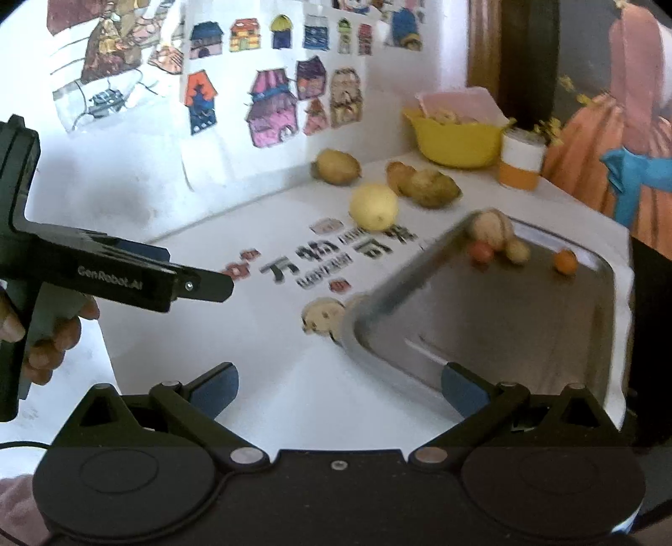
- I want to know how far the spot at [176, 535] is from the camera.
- 3.2cm
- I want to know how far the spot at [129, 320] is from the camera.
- 24.4cm
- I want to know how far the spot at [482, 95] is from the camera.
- 47.9cm
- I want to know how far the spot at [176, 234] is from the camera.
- 35.6cm
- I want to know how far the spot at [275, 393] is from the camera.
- 19.6cm
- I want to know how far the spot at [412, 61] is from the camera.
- 49.5cm
